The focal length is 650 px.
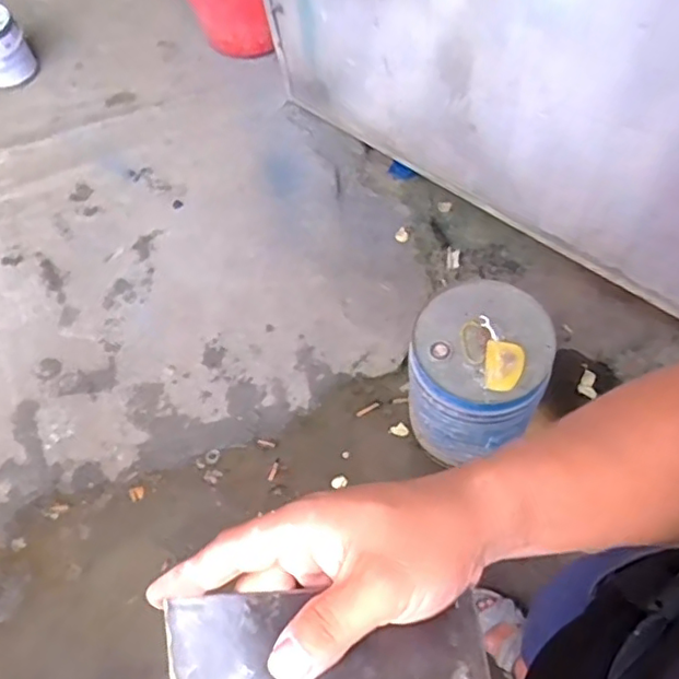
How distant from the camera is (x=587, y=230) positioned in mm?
1391

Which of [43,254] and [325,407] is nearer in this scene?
[325,407]

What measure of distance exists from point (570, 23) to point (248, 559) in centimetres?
106.7

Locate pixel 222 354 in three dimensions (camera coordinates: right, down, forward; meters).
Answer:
(-0.283, 0.039, 1.585)

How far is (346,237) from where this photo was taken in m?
1.805

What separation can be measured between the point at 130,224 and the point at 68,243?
6.33 inches

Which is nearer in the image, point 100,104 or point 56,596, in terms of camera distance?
point 56,596

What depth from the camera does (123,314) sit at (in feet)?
5.309

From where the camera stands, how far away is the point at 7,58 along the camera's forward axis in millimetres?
1952

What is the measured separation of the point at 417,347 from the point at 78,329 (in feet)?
2.893

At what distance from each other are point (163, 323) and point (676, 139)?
46.03 inches

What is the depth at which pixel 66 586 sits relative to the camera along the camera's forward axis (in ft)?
4.483

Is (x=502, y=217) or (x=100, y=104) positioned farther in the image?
(x=100, y=104)

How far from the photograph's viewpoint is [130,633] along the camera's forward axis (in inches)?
50.03

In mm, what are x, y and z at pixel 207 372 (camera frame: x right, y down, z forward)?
(-317, 80, 1570)

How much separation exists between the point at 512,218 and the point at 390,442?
59.8 centimetres

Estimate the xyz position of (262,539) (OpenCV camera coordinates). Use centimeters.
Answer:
(-3.3, 8.7, 27.9)

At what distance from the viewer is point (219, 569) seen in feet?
0.925

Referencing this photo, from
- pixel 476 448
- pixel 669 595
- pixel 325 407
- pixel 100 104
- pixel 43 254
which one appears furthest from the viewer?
pixel 100 104

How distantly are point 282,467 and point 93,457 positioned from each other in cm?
44.6

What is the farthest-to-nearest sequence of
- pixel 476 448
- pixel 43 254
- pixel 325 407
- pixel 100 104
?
pixel 100 104
pixel 43 254
pixel 325 407
pixel 476 448

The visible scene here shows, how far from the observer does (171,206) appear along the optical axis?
1.764m

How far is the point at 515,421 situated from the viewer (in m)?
1.225
